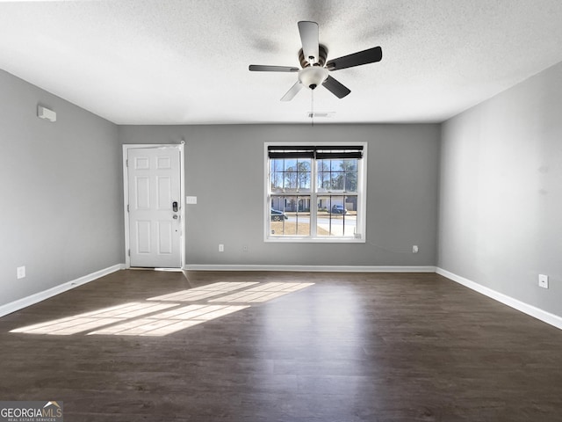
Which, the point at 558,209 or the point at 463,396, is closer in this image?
the point at 463,396

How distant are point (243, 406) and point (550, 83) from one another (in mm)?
3935

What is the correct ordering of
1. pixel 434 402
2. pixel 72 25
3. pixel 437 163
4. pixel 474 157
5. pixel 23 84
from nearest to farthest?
pixel 434 402, pixel 72 25, pixel 23 84, pixel 474 157, pixel 437 163

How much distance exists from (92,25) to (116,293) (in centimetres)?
292

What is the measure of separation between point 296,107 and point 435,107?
77.1 inches

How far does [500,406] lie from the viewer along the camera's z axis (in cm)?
146

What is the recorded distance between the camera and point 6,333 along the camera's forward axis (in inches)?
87.4

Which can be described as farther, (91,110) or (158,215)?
(158,215)

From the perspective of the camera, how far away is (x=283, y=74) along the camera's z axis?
258 centimetres

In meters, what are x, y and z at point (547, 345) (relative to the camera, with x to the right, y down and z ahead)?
(2.25, 1.13, 2.10)

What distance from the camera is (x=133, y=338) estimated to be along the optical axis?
217cm

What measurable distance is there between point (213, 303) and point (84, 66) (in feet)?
9.20

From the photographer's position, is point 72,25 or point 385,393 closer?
point 385,393

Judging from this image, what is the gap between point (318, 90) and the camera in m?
2.95

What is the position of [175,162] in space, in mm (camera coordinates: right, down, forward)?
(-1849, -852, 4355)

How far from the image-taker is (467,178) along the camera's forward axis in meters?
3.61

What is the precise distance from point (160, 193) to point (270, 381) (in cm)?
370

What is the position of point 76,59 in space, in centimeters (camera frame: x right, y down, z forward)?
(-192, -143, 235)

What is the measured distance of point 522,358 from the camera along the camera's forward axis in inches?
75.8

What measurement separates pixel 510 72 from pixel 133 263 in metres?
5.85

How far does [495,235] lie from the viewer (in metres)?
3.16

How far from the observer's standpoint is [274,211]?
4.52 m

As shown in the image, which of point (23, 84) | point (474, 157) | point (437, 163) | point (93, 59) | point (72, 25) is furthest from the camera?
point (437, 163)
